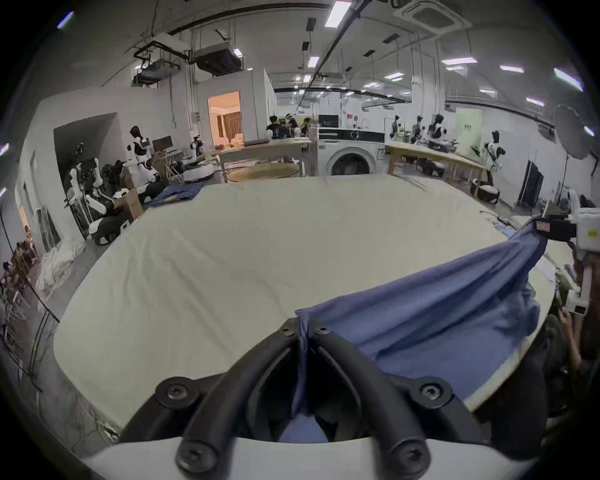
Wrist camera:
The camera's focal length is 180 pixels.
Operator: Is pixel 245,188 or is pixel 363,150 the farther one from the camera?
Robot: Pixel 363,150.
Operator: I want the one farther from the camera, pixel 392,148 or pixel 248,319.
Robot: Pixel 392,148.
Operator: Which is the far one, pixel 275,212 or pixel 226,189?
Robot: Pixel 226,189.
